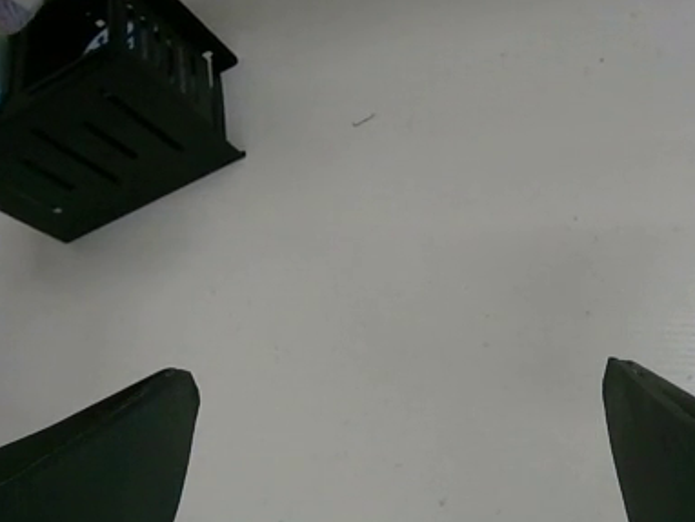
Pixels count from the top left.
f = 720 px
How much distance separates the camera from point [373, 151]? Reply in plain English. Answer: It's roughly 19.9 in from the lens.
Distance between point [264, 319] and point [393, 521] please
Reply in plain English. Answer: The distance is about 6.6 in.
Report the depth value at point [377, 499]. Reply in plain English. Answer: Depth: 15.8 in.
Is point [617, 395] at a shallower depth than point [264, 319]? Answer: Yes.
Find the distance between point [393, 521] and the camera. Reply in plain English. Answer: It's roughly 15.4 in from the lens.
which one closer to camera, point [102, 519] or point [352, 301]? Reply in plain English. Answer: The closer one is point [102, 519].
